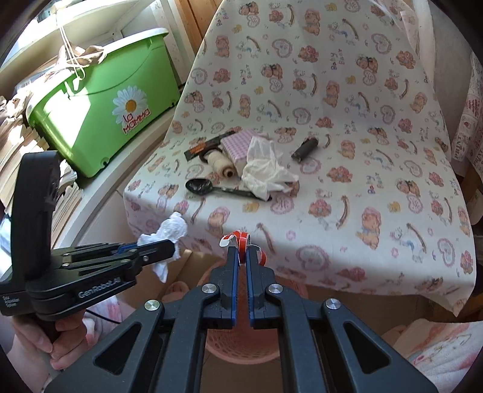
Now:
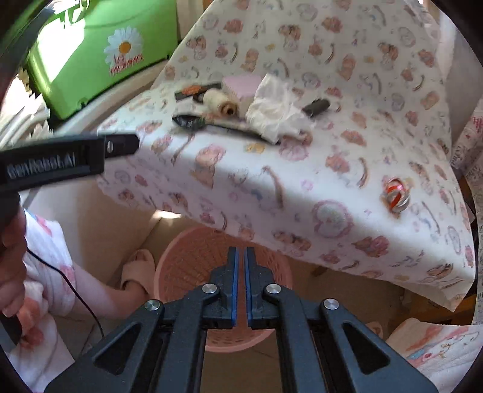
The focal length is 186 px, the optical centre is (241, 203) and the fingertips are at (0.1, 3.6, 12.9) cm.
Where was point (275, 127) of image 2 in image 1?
[263, 188]
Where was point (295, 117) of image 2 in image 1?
[280, 174]
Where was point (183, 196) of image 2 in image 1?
[206, 241]
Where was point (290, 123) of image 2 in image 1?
[276, 180]
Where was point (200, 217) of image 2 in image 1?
[223, 255]
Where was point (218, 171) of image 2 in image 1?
[225, 230]
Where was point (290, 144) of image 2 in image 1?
[280, 197]
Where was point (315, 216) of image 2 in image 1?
[299, 257]
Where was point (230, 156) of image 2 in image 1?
[233, 217]
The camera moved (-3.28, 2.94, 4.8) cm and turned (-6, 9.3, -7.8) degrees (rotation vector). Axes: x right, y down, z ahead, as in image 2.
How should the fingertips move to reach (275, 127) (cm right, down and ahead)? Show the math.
Match in image 1: (263, 188)
Lens distortion: too large to triangulate
Depth by eye ~ 14.6 cm
Right of the camera ~ 2.9 cm
Down from the camera ~ -6.4 cm
Offset = (right, down, depth) - fingertips = (2.9, -6.4, 14.6) - (0.1, 3.6, 12.9) = (2.8, -10.0, 1.7) cm
Between the fingers? no
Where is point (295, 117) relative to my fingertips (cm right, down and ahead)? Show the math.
Match in image 1: (280, 174)
Lens distortion: too large to triangulate
Depth by eye ~ 14.9 cm
Right of the camera ~ 4.9 cm
Down from the camera ~ -7.8 cm
Offset = (right, down, depth) - fingertips = (4.9, -7.8, 14.9) - (0.1, 3.6, 12.9) = (4.8, -11.4, 2.0) cm
Between the fingers? no
